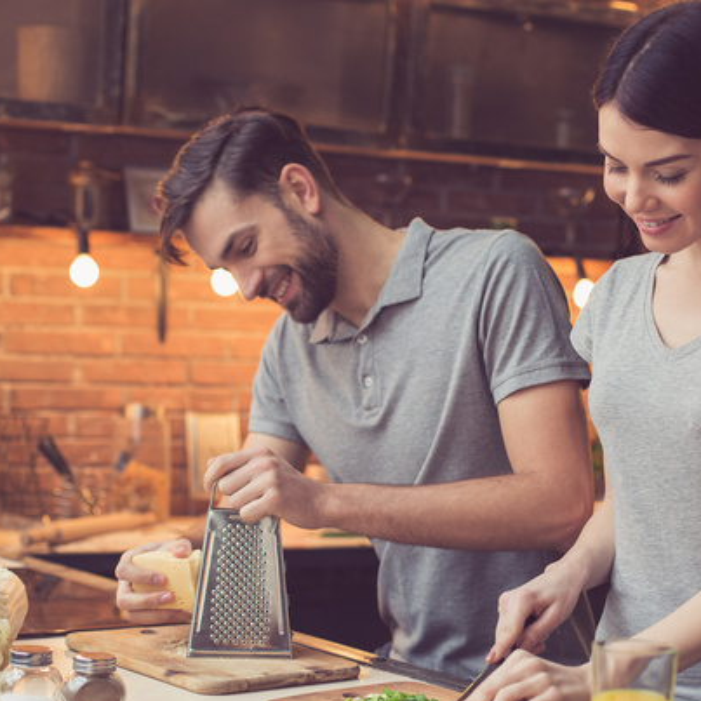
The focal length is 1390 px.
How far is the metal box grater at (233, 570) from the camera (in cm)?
180.5
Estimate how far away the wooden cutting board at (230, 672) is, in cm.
173.6
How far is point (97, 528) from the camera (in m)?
3.382
